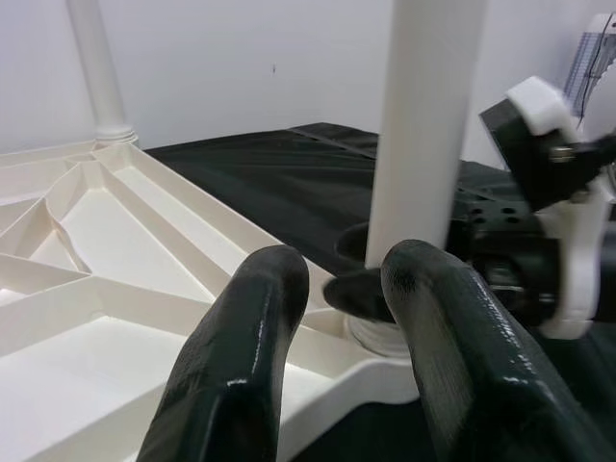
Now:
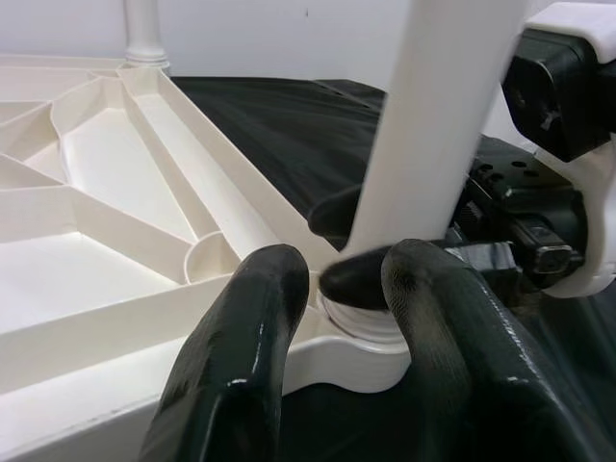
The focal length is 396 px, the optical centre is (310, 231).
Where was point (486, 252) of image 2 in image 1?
hidden
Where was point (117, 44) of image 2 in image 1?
[87, 127]
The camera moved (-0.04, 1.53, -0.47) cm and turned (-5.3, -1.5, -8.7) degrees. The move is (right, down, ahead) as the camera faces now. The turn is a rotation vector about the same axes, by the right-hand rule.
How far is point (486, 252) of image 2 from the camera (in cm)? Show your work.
Match in image 1: hidden, so can't triangulate
Depth: about 13.8 cm
